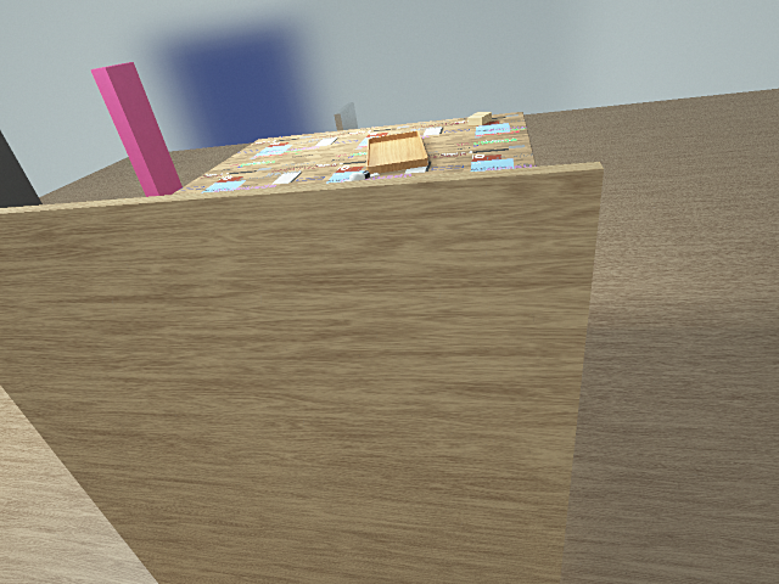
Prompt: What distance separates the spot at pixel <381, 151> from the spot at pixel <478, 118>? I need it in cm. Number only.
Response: 30.3

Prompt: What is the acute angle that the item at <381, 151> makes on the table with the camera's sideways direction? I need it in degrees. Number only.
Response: 89

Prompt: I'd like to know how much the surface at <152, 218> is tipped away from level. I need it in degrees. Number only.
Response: 90

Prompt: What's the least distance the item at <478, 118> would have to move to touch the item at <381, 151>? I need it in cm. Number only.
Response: 15.2

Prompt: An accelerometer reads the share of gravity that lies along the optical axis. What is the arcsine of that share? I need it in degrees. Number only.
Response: 32

